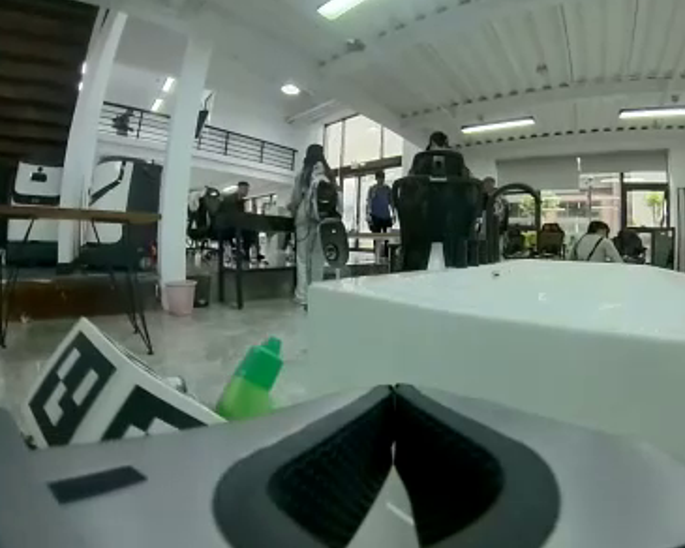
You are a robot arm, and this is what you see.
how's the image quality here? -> a bit soft and grainy, with wide-angle distortion
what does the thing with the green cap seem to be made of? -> it looks like it's made of plastic.
What depth would a depth sensor at the camera report for the bottle seen at [250, 381]? -> approx. 0.7 feet
Could you estimate how far the spot at pixel [524, 81] is from the camera? -> approx. 9.0 feet
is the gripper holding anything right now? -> no, it looks empty
What is the Euclidean distance between the bottle seen at [250, 381] and the spot at pixel [485, 107]? -> approx. 15.4 feet
